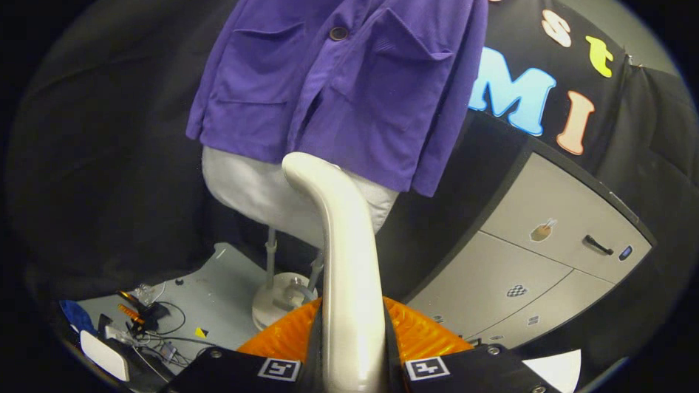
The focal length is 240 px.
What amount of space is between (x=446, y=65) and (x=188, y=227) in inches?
43.66

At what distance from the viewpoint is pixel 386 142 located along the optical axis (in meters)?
0.280

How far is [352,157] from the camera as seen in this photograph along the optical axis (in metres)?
0.293

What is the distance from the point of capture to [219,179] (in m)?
0.352

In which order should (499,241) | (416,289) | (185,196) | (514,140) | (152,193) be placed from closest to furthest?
(514,140) < (499,241) < (416,289) < (152,193) < (185,196)

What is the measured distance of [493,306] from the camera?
1.310 feet

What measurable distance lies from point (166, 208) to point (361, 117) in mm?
903

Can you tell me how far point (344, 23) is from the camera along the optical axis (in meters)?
0.211

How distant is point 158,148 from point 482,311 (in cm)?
109.0

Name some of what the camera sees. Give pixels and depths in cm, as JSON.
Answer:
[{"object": "grey cabinet", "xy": [559, 233], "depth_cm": 27.2}, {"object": "purple jacket", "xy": [346, 63], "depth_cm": 23.1}, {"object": "pale dress form", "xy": [257, 195], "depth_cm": 34.3}, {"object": "brown button", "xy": [338, 33], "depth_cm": 21.9}]

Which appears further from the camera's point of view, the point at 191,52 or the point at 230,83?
the point at 191,52

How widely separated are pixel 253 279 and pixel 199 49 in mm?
1218

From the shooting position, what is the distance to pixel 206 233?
990 mm

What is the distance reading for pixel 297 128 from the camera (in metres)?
0.269

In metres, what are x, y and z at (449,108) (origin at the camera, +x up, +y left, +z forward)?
(0.128, -0.127, 0.271)

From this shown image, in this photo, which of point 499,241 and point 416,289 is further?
point 416,289

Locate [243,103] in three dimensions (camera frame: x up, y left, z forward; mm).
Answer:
(144, 144, 284)

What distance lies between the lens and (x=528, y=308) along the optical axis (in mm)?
379
